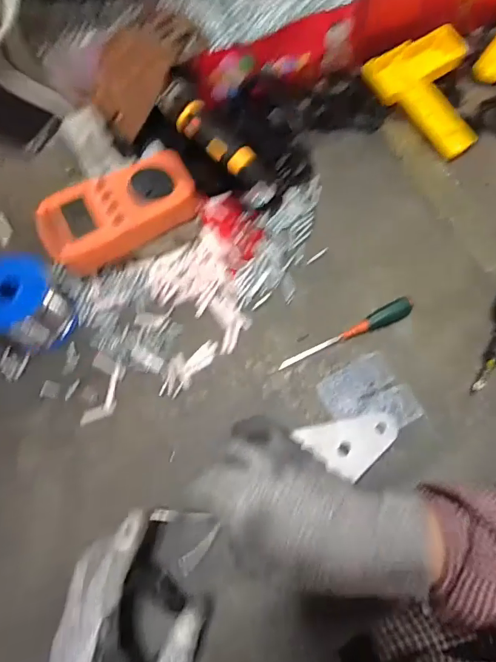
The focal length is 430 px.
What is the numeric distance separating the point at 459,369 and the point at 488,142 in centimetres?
27.8

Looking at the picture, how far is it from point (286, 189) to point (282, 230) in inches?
1.92

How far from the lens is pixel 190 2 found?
17.60 inches

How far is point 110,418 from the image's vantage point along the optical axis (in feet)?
1.287

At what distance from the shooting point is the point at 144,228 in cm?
38.3

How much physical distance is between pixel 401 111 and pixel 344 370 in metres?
0.311

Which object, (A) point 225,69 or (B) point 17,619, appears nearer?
(B) point 17,619

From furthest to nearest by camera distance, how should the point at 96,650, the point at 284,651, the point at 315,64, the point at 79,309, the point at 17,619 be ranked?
the point at 315,64 > the point at 79,309 > the point at 17,619 > the point at 284,651 > the point at 96,650

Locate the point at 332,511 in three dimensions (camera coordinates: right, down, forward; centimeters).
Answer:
(5.7, 11.5, 27.5)

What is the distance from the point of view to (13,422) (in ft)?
1.313

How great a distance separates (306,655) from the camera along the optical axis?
12.65 inches

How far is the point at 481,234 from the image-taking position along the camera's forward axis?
1.356 ft

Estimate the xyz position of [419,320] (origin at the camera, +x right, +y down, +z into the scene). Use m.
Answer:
(0.166, -0.011, 0.390)

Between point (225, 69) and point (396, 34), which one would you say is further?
point (396, 34)

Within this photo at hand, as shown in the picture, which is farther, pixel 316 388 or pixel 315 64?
pixel 315 64

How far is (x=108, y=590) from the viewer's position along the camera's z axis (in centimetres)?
28.7

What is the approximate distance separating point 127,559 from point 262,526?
9.3 centimetres

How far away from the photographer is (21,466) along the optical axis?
0.388 meters

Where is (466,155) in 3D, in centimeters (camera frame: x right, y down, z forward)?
(24.9, -19.9, 44.8)

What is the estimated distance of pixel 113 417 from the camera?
0.392 meters

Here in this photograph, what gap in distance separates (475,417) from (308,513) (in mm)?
187

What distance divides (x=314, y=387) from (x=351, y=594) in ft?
0.533

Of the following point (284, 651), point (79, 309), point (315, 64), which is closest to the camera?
point (284, 651)
